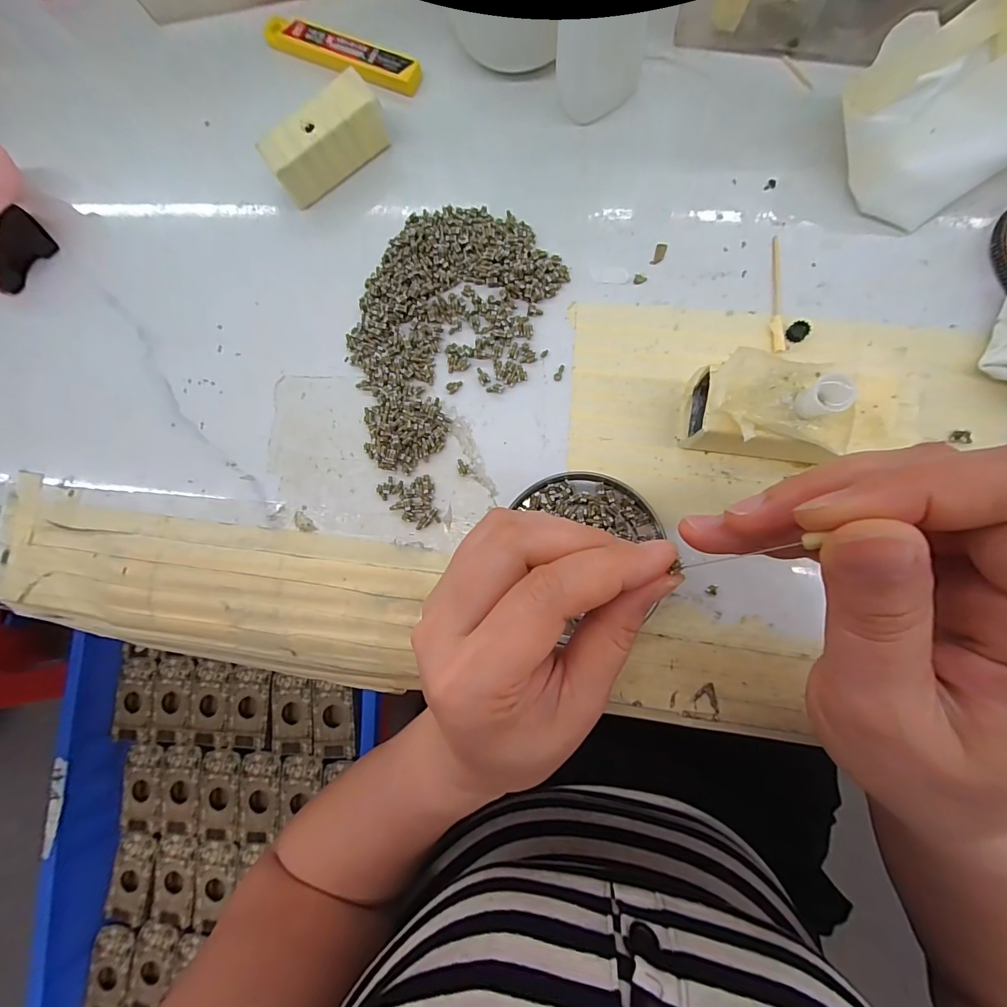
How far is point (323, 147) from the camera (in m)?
0.222
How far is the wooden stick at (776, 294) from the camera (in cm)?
20.8
